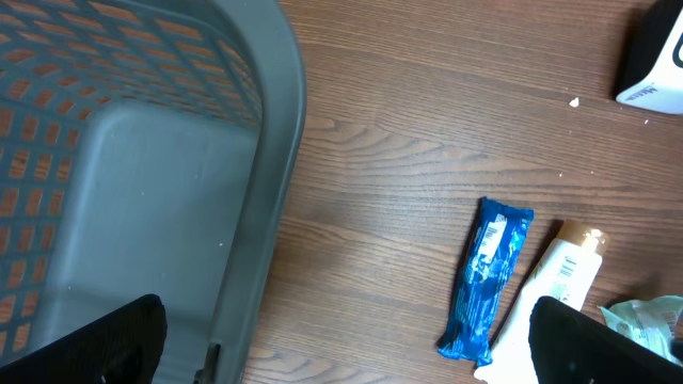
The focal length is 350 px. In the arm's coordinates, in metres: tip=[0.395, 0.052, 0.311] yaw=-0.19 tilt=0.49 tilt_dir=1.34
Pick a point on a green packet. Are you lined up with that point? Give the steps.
Green packet: at (644, 320)
Going straight down, the gripper lands at: (336, 230)
Error right in the image: about 0.338 m
Error up in the image: about -0.094 m
Image right, in the arm's axes = (cos(yaw), sin(yaw)) = (cos(-0.19), sin(-0.19)) = (0.982, -0.189)
Image up, in the arm's axes = (-sin(yaw), cos(yaw)) = (0.189, 0.982)
Move = error right * image right + error up * image up = 0.338 * (0.982, -0.189) + (-0.094) * (0.189, 0.982) = (0.314, -0.156) m
Goal = tip + move = (0.395, 0.052) + (0.314, -0.156) = (0.709, -0.104) m
Length of the move = sqrt(0.314^2 + (-0.156)^2) = 0.351 m
Lined up (within 0.02 m)? 0.351 >= 0.02, so no
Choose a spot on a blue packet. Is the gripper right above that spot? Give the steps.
Blue packet: at (504, 224)
Going straight down, the gripper lands at: (336, 230)
Error right in the image: about 0.187 m
Error up in the image: about 0.009 m
Image right, in the arm's axes = (cos(yaw), sin(yaw)) = (cos(-0.19), sin(-0.19)) = (0.982, -0.189)
Image up, in the arm's axes = (-sin(yaw), cos(yaw)) = (0.189, 0.982)
Move = error right * image right + error up * image up = 0.187 * (0.982, -0.189) + 0.009 * (0.189, 0.982) = (0.185, -0.027) m
Goal = tip + move = (0.395, 0.052) + (0.185, -0.027) = (0.580, 0.025) m
Length of the move = sqrt(0.185^2 + (-0.027)^2) = 0.187 m
Lined up (within 0.02 m)? 0.187 >= 0.02, so no
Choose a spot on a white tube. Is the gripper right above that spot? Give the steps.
White tube: at (560, 278)
Going straight down, the gripper lands at: (336, 230)
Error right in the image: about 0.245 m
Error up in the image: about -0.049 m
Image right, in the arm's axes = (cos(yaw), sin(yaw)) = (cos(-0.19), sin(-0.19)) = (0.982, -0.189)
Image up, in the arm's axes = (-sin(yaw), cos(yaw)) = (0.189, 0.982)
Move = error right * image right + error up * image up = 0.245 * (0.982, -0.189) + (-0.049) * (0.189, 0.982) = (0.231, -0.094) m
Goal = tip + move = (0.395, 0.052) + (0.231, -0.094) = (0.626, -0.042) m
Length of the move = sqrt(0.231^2 + (-0.094)^2) = 0.249 m
Lined up (within 0.02 m)? 0.249 >= 0.02, so no
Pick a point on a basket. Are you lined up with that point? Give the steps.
Basket: at (153, 85)
Going straight down, the gripper lands at: (336, 230)
Error right in the image: about -0.175 m
Error up in the image: about 0.143 m
Image right, in the arm's axes = (cos(yaw), sin(yaw)) = (cos(-0.19), sin(-0.19)) = (0.982, -0.189)
Image up, in the arm's axes = (-sin(yaw), cos(yaw)) = (0.189, 0.982)
Move = error right * image right + error up * image up = -0.175 * (0.982, -0.189) + 0.143 * (0.189, 0.982) = (-0.145, 0.174) m
Goal = tip + move = (0.395, 0.052) + (-0.145, 0.174) = (0.250, 0.226) m
Length of the move = sqrt((-0.145)^2 + 0.174^2) = 0.226 m
Lined up (within 0.02 m)? 0.226 >= 0.02, so no
